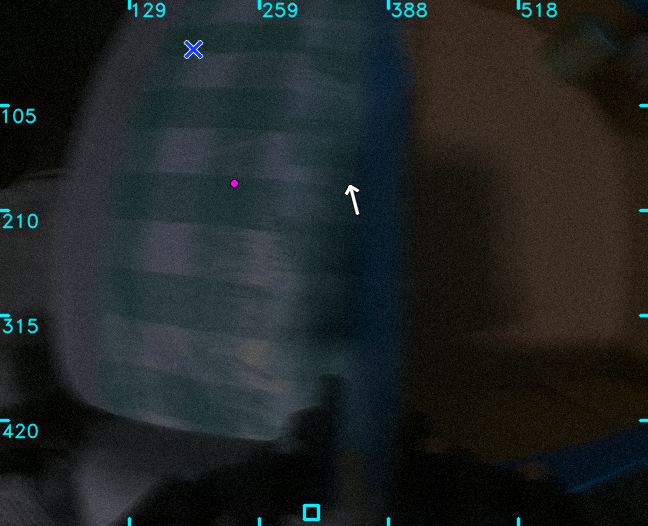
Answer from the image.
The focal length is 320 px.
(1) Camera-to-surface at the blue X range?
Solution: ~17.6 cm.
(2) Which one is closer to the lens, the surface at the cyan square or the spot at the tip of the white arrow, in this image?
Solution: The surface at the cyan square.
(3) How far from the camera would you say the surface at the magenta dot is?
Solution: ~17.4 cm.
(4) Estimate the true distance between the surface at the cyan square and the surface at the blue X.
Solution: ~25.7 cm.
